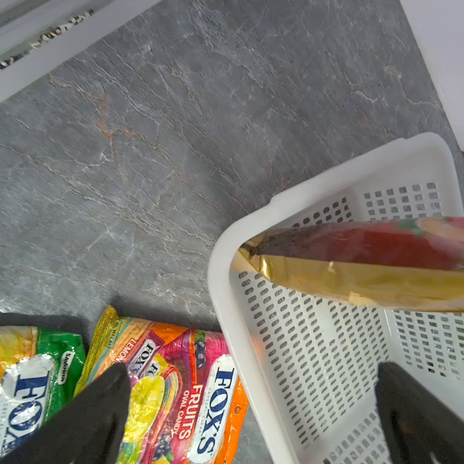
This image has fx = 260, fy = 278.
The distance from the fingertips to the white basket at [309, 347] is 26.3 cm.
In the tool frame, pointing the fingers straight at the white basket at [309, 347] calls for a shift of 7.6 cm to the right and 18.6 cm down.
